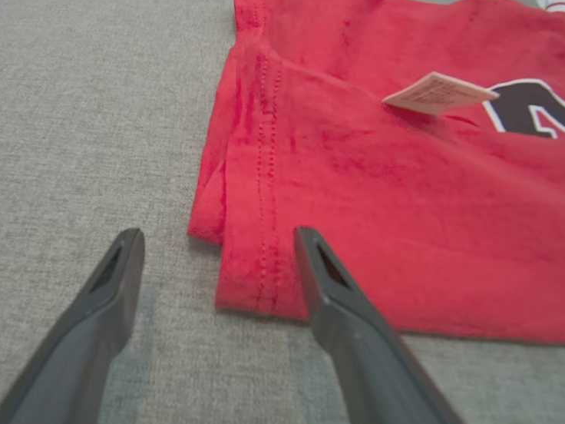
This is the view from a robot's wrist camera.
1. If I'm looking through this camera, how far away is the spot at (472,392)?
Somewhere near 116 mm.
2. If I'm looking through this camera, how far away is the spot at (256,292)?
Somewhere near 107 mm.
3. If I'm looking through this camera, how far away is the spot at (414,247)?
Somewhere near 127 mm.
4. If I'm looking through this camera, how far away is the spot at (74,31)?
Somewhere near 209 mm.
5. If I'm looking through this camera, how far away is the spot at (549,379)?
Somewhere near 123 mm.
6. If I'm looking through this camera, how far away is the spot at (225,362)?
Somewhere near 108 mm.
